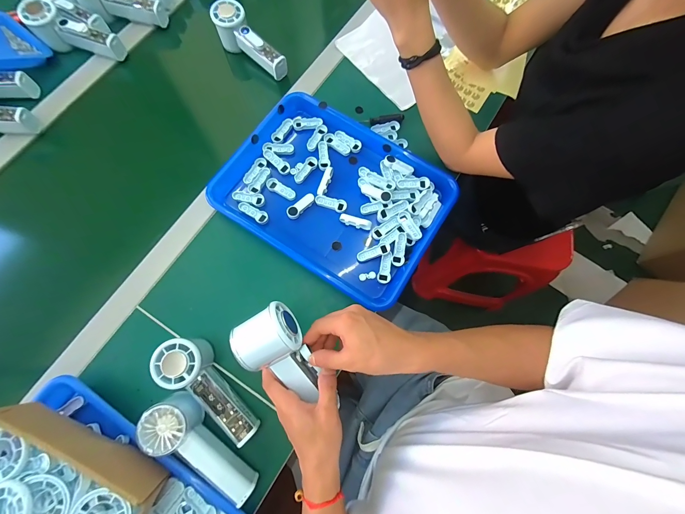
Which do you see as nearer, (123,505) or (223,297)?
(123,505)

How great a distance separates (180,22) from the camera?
23.33 inches

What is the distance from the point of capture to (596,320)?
28.5cm

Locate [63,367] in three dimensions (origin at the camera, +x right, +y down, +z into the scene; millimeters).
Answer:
(-375, 149, 396)

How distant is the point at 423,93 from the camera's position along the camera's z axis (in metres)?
0.411

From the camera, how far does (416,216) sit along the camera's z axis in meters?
0.464

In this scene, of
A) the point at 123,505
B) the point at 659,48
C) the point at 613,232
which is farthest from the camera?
the point at 613,232

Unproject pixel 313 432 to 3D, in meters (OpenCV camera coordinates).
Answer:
(-0.031, 0.186, 0.313)

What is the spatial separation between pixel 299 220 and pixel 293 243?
0.039m

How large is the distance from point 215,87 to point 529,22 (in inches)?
26.17

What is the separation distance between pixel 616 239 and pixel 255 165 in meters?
1.539

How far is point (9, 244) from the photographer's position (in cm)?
66.3

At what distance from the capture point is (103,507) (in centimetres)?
31.2

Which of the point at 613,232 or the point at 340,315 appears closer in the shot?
the point at 340,315

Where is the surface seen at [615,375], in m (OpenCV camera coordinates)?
(0.221, 0.096, 0.240)

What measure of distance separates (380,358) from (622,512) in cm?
18.3

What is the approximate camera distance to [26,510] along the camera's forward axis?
298mm

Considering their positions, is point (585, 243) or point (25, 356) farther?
point (585, 243)

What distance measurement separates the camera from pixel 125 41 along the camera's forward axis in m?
0.541

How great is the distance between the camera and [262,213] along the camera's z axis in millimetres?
468

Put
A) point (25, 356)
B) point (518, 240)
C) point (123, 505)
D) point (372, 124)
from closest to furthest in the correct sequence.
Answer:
1. point (123, 505)
2. point (372, 124)
3. point (518, 240)
4. point (25, 356)

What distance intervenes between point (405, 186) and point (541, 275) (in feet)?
1.998

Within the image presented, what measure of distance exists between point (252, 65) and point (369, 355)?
0.572 meters
